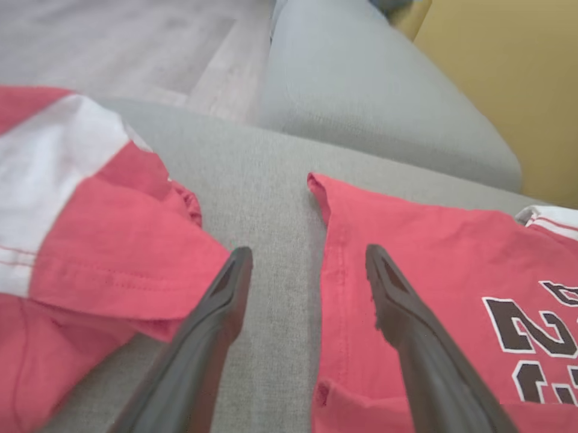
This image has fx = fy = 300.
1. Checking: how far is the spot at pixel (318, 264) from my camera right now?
21.1 centimeters
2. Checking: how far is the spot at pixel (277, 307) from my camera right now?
18.1 centimeters
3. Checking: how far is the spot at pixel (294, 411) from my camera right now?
14.4 centimeters
